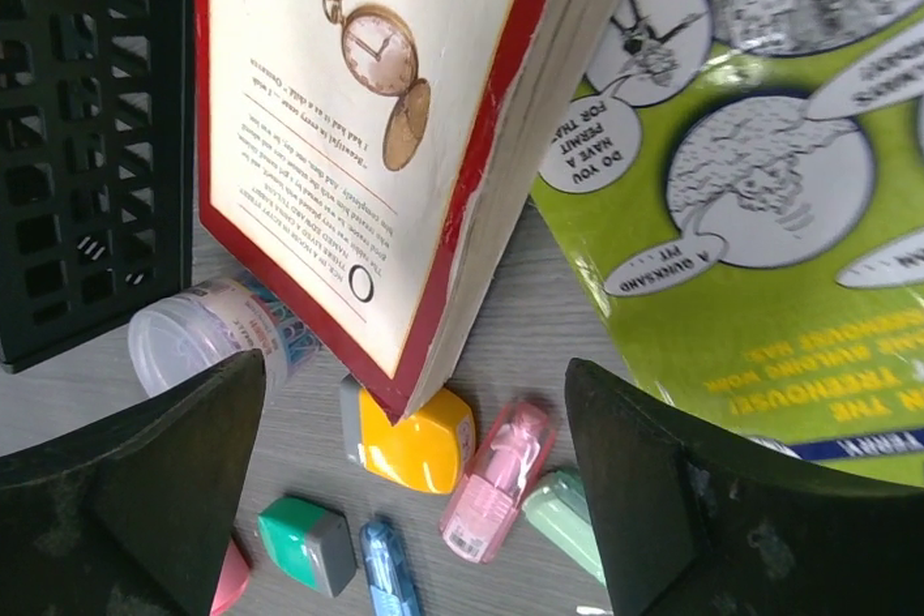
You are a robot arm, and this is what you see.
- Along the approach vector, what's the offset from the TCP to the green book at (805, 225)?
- It's 0.5 cm.
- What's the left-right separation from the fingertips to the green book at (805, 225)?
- Roughly 8.3 cm to the right for the green book at (805, 225).
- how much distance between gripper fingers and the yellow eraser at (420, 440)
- 7.1 cm, roughly.
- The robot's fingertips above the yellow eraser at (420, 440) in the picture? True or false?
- True.
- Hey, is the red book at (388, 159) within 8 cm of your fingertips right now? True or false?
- True
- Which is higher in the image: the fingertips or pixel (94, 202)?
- In the image, pixel (94, 202) appears higher than the fingertips.
